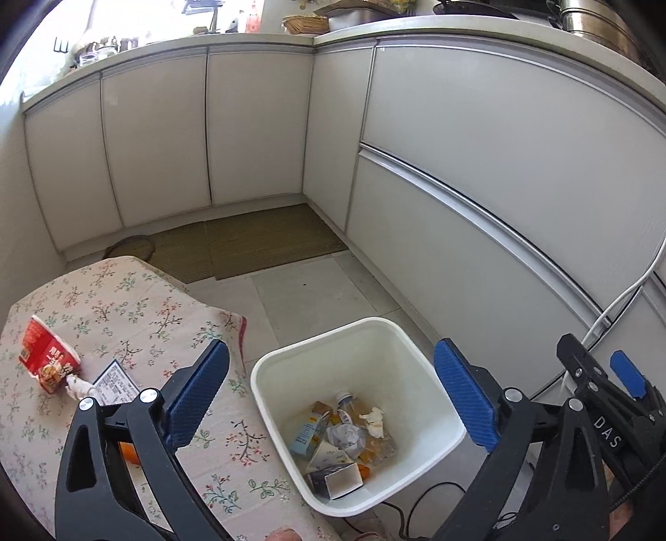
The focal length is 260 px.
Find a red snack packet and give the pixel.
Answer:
(48, 358)

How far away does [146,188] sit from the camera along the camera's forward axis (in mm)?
741

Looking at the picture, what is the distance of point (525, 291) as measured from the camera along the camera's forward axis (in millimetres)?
351

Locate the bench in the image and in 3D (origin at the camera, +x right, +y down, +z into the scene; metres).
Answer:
(137, 316), at (-0.310, 0.070, 0.315)

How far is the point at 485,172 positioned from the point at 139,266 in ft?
2.18

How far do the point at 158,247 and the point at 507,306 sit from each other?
3.667 ft

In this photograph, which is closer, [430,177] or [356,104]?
[430,177]

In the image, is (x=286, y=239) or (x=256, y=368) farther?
(x=286, y=239)

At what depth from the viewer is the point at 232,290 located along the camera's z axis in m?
0.74

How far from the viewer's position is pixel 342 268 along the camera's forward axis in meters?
0.88

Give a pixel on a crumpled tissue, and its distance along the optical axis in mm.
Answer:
[373,420], 421 mm

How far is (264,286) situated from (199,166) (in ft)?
1.75

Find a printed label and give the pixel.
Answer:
(117, 381)

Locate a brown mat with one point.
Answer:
[250, 241]

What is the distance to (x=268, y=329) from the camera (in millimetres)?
651

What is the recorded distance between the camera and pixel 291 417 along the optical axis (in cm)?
43.4

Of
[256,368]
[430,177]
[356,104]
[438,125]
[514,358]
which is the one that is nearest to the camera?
[256,368]

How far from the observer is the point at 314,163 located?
37.13 inches

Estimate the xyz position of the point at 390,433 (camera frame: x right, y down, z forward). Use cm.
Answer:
(11.2, 32.0, 42.9)

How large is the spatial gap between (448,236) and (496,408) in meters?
0.48

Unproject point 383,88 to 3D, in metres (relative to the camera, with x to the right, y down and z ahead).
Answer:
(0.124, -0.463, 0.515)

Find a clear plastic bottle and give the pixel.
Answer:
[348,406]

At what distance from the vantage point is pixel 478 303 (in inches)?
17.91
